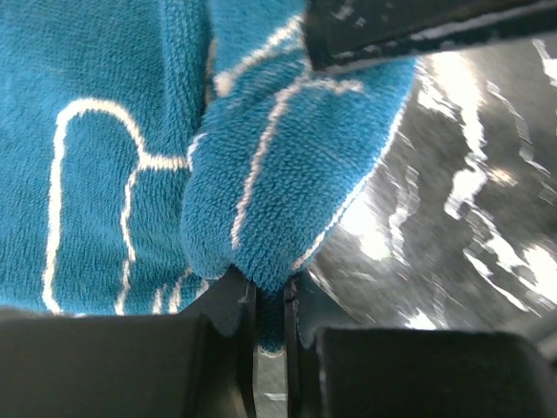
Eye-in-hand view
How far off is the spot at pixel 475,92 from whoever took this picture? 6.0 inches.
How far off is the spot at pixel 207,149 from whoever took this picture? 3.9 inches.
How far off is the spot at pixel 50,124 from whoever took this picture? 4.6 inches.
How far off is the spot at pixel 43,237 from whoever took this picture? 4.8 inches.
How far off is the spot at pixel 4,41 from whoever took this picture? 4.4 inches.
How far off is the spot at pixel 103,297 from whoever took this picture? 5.1 inches.
